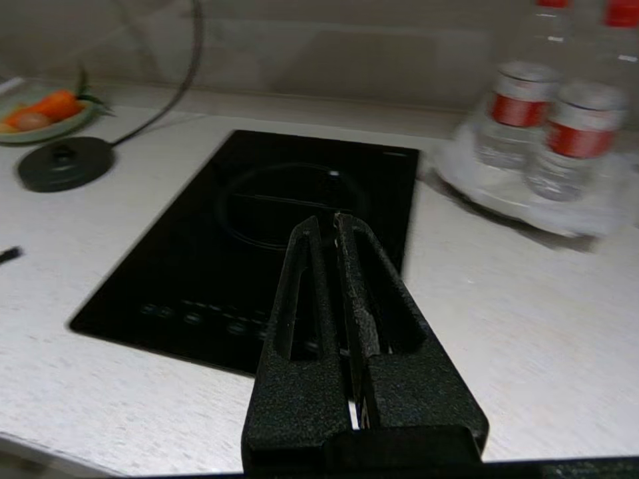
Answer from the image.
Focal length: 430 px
Report the depth difference of the counter near (571, 320) with respect to the surface at (74, 401). In mm, please. A rough figure will do. Return JSON.
Answer: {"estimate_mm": 66}
Estimate the depth separation of the surface at (104, 137) relative to the surface at (34, 420). In mm, please. A rough figure will do. Return JSON.
Answer: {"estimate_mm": 361}
Farther one, the surface at (123, 450) or the surface at (403, 219)? Return JSON.
Answer: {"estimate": "surface at (403, 219)"}
how far away is the counter near (571, 320) from the surface at (123, 450)
In mm, please. A rough figure will do. Return JSON.
Answer: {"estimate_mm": 408}
How far off is the surface at (561, 437) from whoever took this picture? In mm, please. A rough figure will do. Return JSON.
Answer: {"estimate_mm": 332}
